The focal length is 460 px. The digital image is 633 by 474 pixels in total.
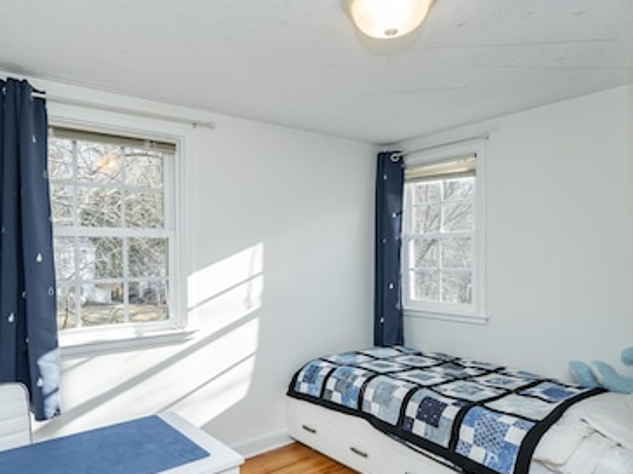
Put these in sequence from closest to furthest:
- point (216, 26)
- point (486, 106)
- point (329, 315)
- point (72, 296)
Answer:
point (216, 26) < point (72, 296) < point (486, 106) < point (329, 315)

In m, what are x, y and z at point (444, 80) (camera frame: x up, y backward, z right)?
(0.85, -2.62, 0.69)

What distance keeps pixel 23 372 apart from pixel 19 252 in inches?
24.2

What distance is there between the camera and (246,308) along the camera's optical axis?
3197 millimetres

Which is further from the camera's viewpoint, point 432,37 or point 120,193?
point 120,193

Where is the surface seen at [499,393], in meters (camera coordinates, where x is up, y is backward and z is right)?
(-0.89, -2.66, 1.02)

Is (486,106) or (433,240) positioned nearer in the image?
(486,106)

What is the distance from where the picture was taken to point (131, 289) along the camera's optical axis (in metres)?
2.81

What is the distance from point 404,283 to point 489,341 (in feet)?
2.75

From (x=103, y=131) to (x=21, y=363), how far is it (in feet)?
4.49

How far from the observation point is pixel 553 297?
3.09 metres

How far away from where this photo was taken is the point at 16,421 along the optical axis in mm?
1657

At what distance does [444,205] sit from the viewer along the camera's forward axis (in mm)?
3799

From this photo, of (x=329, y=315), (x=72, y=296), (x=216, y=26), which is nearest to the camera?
(x=216, y=26)

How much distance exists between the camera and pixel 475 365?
331 centimetres

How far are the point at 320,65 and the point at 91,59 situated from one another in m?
1.13

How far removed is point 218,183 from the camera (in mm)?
3088

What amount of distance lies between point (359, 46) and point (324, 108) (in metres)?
0.92

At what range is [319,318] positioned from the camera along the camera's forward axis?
143 inches

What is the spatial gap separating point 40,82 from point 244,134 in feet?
4.16

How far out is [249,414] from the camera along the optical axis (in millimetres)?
3198

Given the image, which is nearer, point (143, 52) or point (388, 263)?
point (143, 52)

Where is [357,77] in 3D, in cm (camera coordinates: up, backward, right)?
(85, -254, 21)
